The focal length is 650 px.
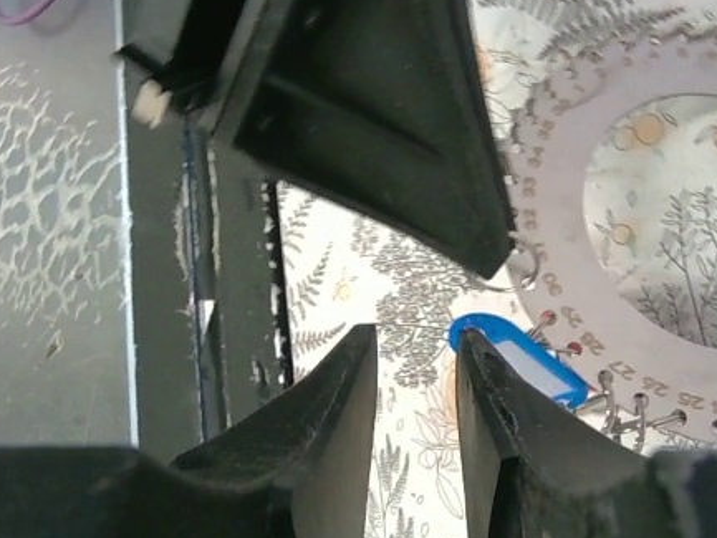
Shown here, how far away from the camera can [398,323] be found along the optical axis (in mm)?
309

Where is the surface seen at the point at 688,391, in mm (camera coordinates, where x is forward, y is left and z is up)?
(222, -118, -44)

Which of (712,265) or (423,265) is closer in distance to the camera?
(712,265)

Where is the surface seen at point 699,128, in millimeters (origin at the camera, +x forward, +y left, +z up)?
(236, -130, 54)

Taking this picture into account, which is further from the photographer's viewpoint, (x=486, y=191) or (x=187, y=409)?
(x=187, y=409)

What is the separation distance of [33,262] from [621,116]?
434mm

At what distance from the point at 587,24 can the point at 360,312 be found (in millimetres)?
168

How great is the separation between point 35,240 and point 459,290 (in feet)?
1.184

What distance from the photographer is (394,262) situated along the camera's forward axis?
31.4cm

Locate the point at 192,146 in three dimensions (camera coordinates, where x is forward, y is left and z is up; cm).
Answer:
(41.0, 10.1, 7.6)

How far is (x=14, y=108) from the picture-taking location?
55.3 cm

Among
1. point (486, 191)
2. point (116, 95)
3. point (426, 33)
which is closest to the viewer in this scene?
point (426, 33)

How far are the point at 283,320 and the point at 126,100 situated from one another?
0.212 meters

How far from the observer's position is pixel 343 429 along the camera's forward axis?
0.295ft

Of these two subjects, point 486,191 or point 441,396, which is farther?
point 441,396

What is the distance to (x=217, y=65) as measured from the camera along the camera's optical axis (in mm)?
159

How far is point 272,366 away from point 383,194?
0.654 ft

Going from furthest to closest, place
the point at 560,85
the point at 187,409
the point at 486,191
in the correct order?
1. the point at 187,409
2. the point at 560,85
3. the point at 486,191

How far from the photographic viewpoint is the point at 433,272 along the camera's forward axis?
30.1 centimetres

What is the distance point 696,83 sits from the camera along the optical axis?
0.237 m

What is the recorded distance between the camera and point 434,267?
300mm

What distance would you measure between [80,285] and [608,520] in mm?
471

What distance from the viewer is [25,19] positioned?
52.8 centimetres
